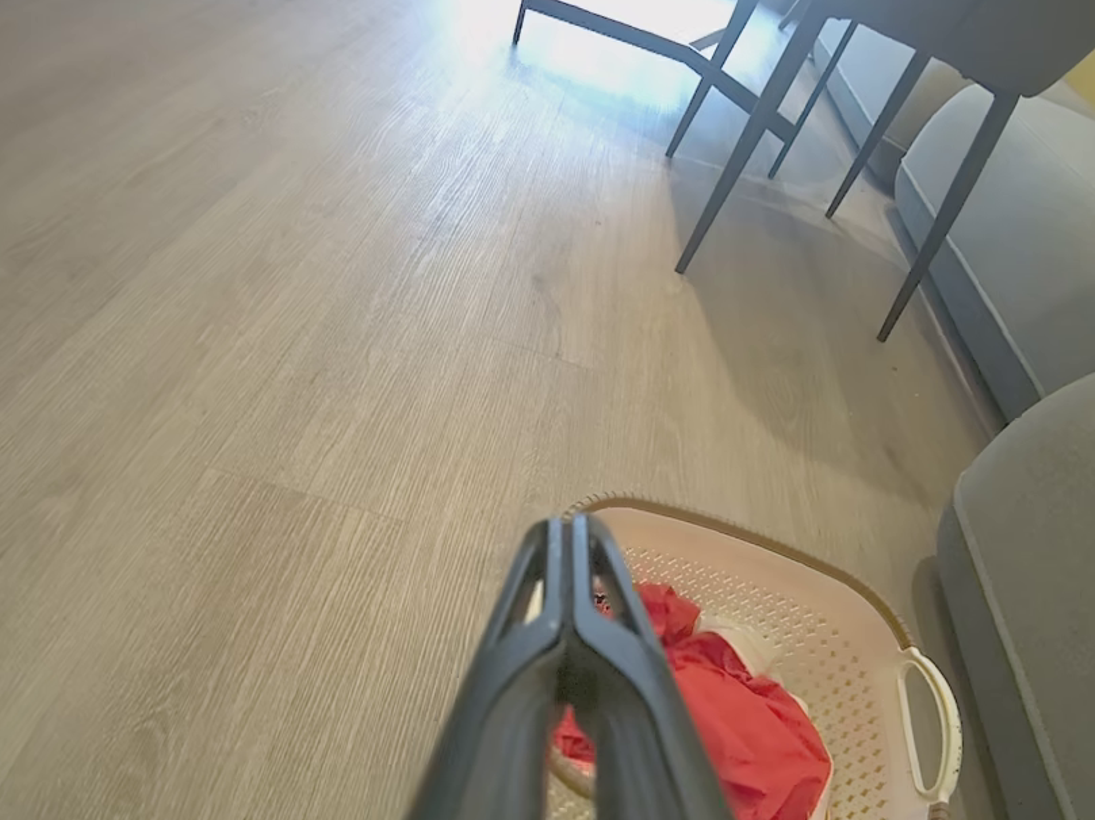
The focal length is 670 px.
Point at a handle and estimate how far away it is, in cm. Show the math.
Pixel: (917, 659)
Edge pixels: (921, 654), (942, 801)
Size in pixels = √((942 − 921)² + (801 − 654)²) = 148 px
True size ≈ 10.2 cm
Distance = focal length × true size / size in pixels = 670 × 10.2 / 148 = 46.2 cm
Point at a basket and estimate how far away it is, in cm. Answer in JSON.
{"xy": [838, 652], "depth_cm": 55.5}
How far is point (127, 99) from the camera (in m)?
0.980
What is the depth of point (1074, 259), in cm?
102.4
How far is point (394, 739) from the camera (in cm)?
49.3
